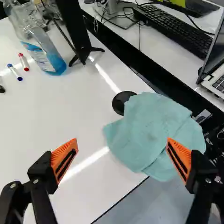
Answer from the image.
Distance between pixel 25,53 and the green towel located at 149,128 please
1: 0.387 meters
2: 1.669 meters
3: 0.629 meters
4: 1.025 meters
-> 3
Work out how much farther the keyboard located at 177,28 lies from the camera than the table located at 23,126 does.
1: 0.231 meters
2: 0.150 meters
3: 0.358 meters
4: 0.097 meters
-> 4
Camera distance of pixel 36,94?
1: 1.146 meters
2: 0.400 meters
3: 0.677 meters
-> 2
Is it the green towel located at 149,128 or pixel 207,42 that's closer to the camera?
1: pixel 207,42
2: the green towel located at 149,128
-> 2
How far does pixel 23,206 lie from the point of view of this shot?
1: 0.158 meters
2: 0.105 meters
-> 2
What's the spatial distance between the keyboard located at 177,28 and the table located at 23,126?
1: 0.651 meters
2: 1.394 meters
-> 1
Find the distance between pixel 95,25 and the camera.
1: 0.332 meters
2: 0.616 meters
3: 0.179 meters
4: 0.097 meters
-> 2
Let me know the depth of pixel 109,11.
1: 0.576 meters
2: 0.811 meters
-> 1
